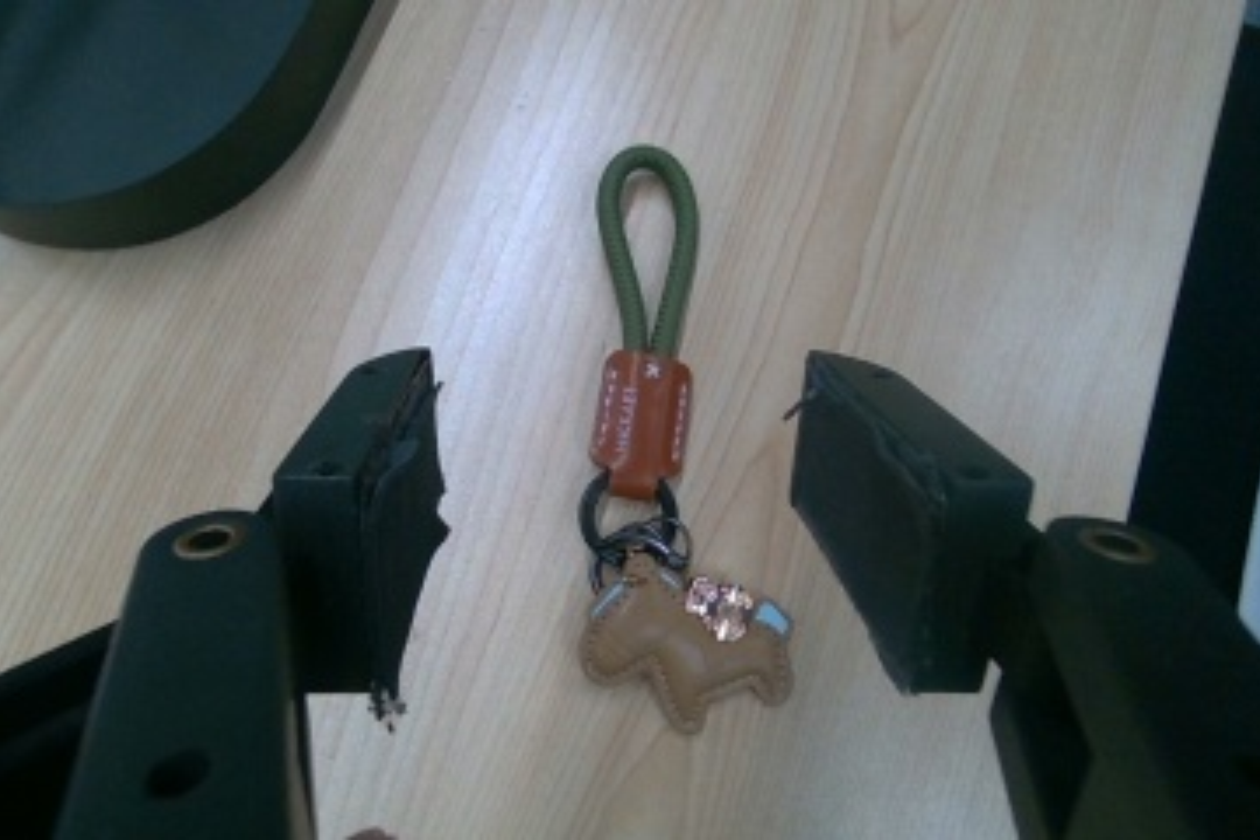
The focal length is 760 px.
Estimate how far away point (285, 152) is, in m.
0.24
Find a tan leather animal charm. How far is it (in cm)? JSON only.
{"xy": [659, 624], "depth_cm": 19.8}
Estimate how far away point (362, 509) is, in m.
0.08
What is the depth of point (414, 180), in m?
0.24
